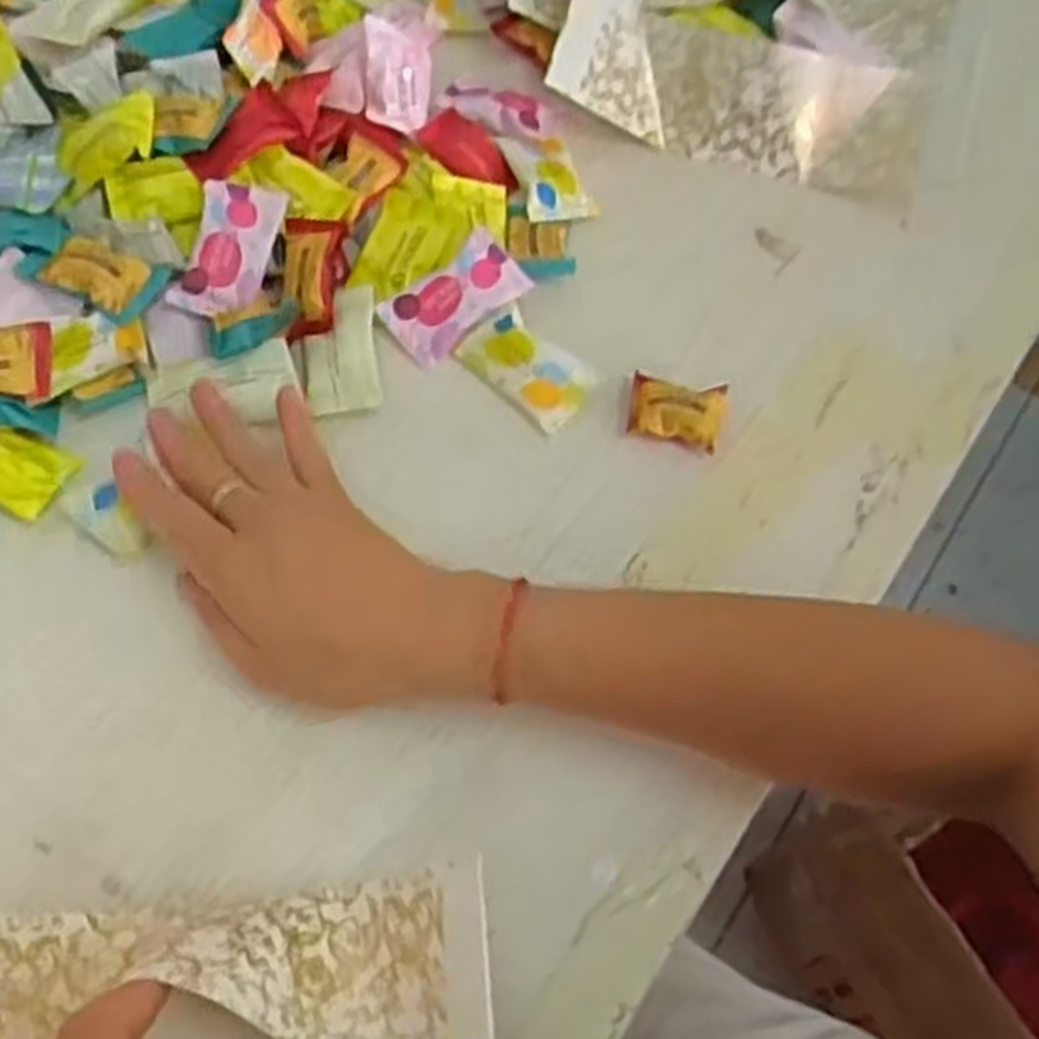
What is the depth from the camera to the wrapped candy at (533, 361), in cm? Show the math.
Opposite edges: (478, 324), (578, 412)
True size across the view ~ 6.0 cm
Apparent size = sqrt((578 - 478)**2 + (412 - 324)**2) = 133 px
Focal length ~ 1110 px
Distance from the camera = focal length * true size / apparent size = 1110 * 6.0 / 133 = 50.1 cm
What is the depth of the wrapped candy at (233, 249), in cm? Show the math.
Opposite edges: (250, 185), (203, 317)
True size across the view ~ 6.4 cm
Apparent size = sqrt((250 - 203)**2 + (317 - 185)**2) = 140 px
Distance from the camera = focal length * true size / apparent size = 1110 * 6.4 / 140 = 50.7 cm
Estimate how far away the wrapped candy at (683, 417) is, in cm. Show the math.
Opposite edges: (628, 406), (724, 420)
True size across the view ~ 4.3 cm
Apparent size = sqrt((724 - 628)**2 + (420 - 406)**2) = 97 px
Distance from the camera = focal length * true size / apparent size = 1110 * 4.3 / 97 = 49.2 cm
